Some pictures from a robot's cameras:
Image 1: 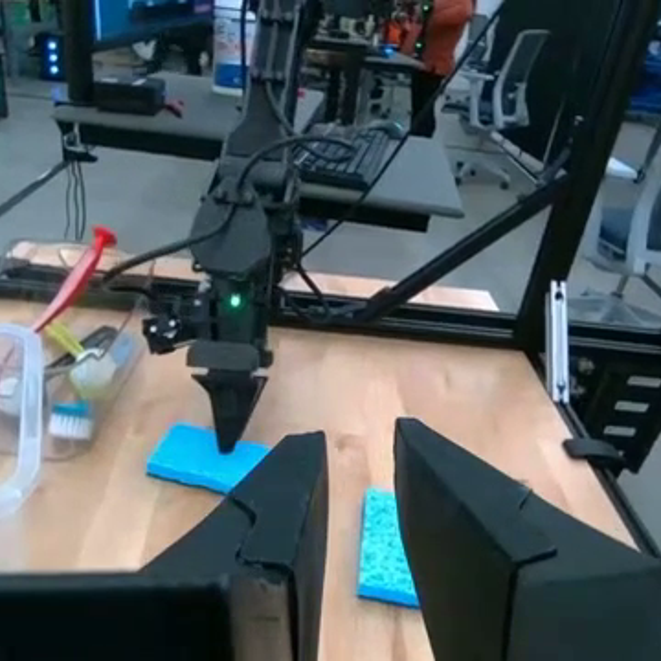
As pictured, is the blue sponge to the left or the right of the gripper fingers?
left
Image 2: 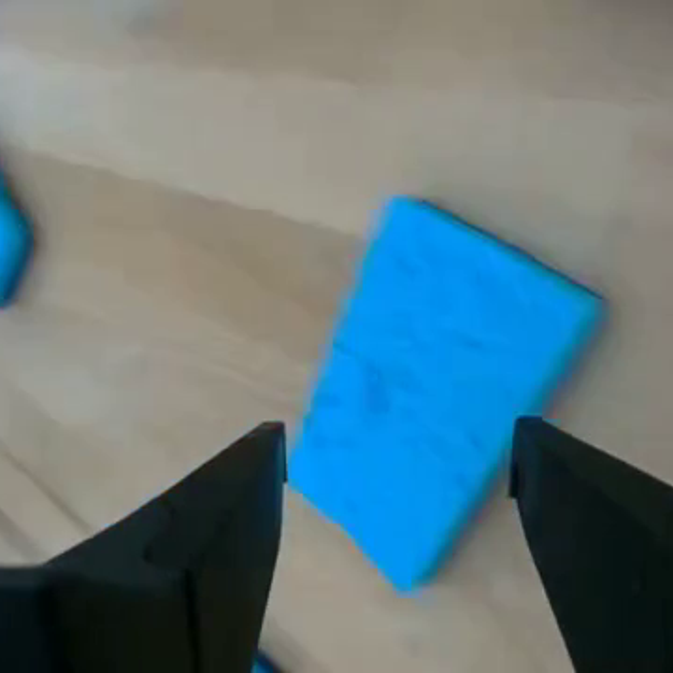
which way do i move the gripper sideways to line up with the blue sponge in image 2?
right
